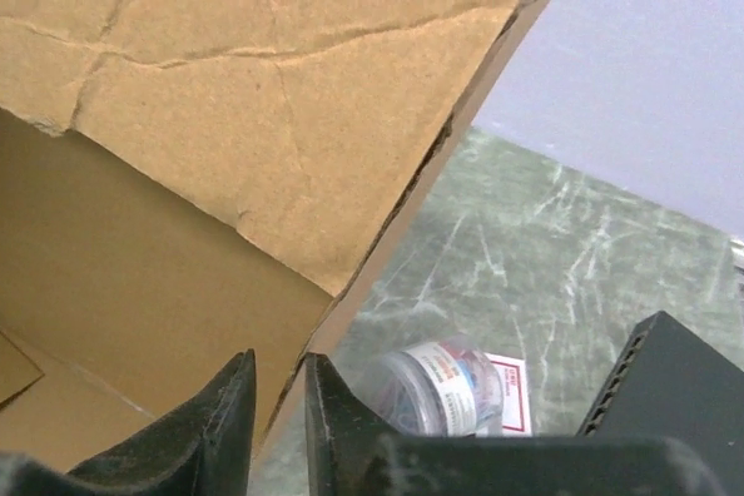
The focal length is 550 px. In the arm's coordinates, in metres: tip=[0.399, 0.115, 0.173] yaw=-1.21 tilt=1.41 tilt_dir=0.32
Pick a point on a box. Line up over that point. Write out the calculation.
Box: at (94, 207)
Going straight down, the gripper lands at: (233, 489)
Gap right in the image: about -0.072 m
Gap up in the image: about 0.088 m
Image right, in the arm's axes = (cos(yaw), sin(yaw)) = (cos(-1.21), sin(-1.21)) = (0.353, -0.936)
Image up, in the arm's axes = (-sin(yaw), cos(yaw)) = (0.936, 0.353)
Move = gap right * image right + gap up * image up = -0.072 * (0.353, -0.936) + 0.088 * (0.936, 0.353) = (0.057, 0.098) m
New position = tip + move = (0.399, 0.115) + (0.057, 0.098) = (0.456, 0.213) m
Length of the move = sqrt(0.057^2 + 0.098^2) = 0.113 m
Lined up before the move (within 0.02 m)? 0.113 >= 0.02, so no
